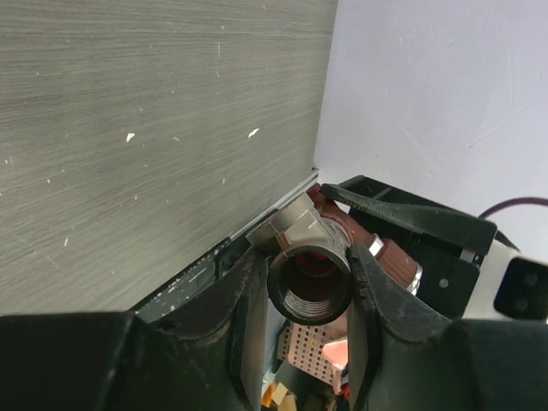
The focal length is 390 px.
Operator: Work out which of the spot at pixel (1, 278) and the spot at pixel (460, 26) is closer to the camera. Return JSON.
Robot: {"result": "spot at pixel (1, 278)"}
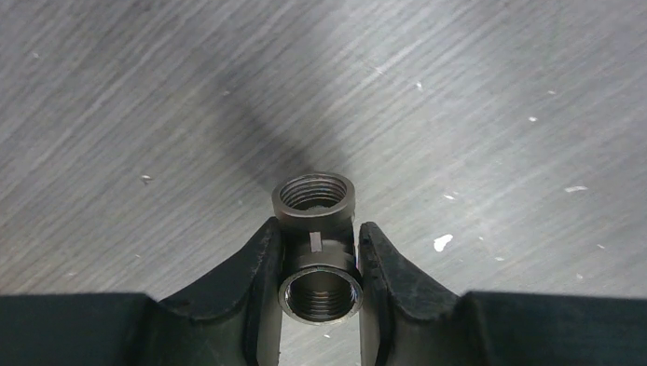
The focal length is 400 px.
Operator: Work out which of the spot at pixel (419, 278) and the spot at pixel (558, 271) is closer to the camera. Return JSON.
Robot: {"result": "spot at pixel (419, 278)"}
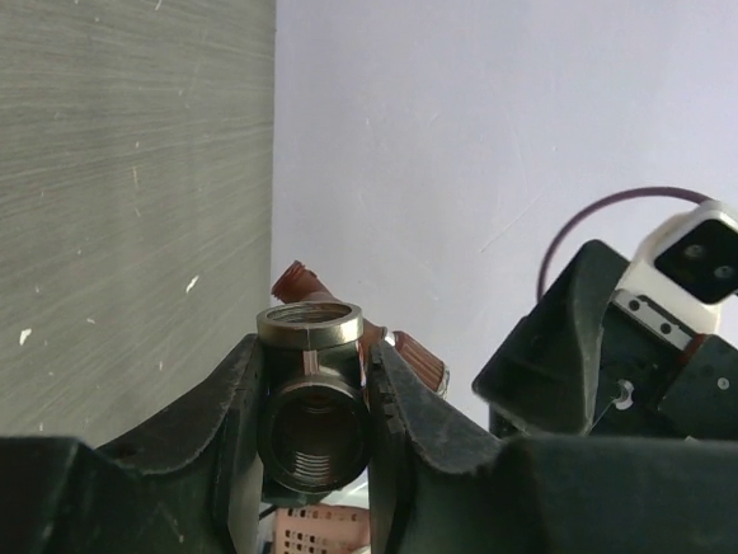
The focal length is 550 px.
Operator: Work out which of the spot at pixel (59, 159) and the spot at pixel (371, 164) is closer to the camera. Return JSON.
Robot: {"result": "spot at pixel (59, 159)"}
